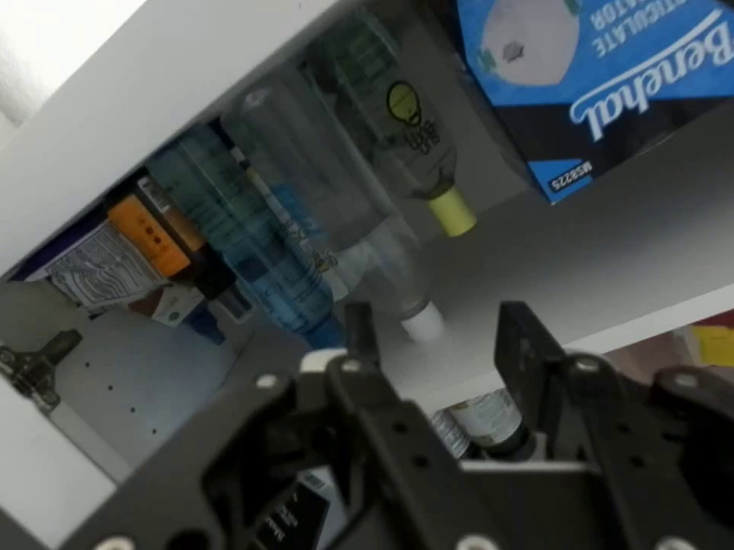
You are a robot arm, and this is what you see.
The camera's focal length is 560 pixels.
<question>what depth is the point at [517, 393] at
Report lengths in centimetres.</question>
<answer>About 15.5 centimetres from the camera.</answer>
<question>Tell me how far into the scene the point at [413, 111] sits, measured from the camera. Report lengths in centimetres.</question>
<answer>It's roughly 40.1 centimetres from the lens.</answer>
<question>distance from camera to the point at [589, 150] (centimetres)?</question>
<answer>The camera is 33.3 centimetres from the point at [589, 150].</answer>
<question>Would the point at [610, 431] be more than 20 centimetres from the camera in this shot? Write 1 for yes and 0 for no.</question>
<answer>0</answer>
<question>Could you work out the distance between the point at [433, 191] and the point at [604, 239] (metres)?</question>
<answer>Roughly 0.126 metres in a straight line.</answer>
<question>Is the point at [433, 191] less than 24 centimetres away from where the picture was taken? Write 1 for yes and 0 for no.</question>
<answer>0</answer>
